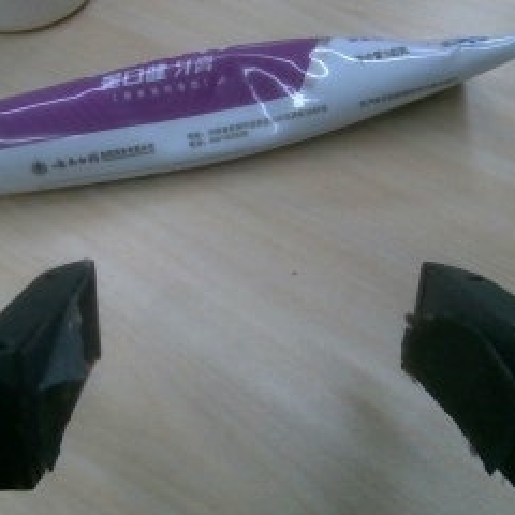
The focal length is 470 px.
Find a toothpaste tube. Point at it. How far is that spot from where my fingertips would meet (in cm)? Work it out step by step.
Where the fingertips would meet: at (248, 284), depth ≈ 11.2 cm
Toothpaste tube: at (192, 110), depth ≈ 14.9 cm
Forward = object depth − fingertip depth = 14.9 − 11.2 = 3.7 cm
Right of the fingertips ≈ -1.5 cm
Down from the fingertips ≈ -5.3 cm
Total distance = √(forward² + right² + down²) = √(3.7² + (-1.5)² + (-5.3)²) = 6.6 cm
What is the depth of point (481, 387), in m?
0.072
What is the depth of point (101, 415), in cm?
12.3
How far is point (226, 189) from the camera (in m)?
0.160
